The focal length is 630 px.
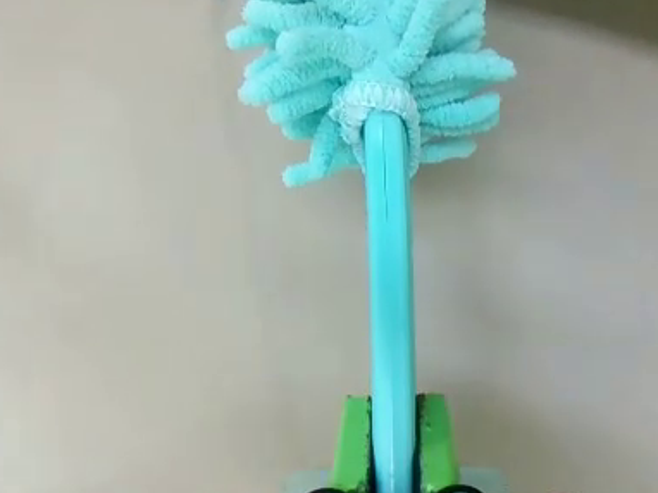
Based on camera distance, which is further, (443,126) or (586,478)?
(586,478)

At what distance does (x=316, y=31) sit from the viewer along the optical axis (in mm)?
143

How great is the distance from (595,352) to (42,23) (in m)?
0.41

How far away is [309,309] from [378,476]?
186mm

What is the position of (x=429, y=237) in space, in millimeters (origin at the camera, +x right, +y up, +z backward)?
(46, 4, -287)

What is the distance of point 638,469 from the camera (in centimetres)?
23.9

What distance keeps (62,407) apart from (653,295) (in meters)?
0.33

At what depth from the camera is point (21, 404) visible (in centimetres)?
37.2

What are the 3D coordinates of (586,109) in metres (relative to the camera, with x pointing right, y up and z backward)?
(0.117, 0.063, -0.266)

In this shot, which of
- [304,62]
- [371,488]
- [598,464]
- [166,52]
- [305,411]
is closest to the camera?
[371,488]

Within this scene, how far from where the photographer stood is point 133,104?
0.36 metres

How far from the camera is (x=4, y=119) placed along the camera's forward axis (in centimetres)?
40.6

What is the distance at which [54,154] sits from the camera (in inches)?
15.04

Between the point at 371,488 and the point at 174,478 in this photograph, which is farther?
the point at 174,478

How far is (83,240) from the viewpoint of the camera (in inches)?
14.32

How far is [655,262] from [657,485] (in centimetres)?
9.8

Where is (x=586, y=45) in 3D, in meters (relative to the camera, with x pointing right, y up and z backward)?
(0.120, 0.094, -0.268)

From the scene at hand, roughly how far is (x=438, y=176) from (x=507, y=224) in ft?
0.13

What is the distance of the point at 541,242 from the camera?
267mm

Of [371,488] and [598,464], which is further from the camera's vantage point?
[598,464]

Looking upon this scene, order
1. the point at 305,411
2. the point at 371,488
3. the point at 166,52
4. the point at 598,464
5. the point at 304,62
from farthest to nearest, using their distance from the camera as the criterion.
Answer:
the point at 166,52 > the point at 305,411 > the point at 598,464 > the point at 304,62 > the point at 371,488

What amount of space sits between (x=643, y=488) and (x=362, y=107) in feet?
0.69

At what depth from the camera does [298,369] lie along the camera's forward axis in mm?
303
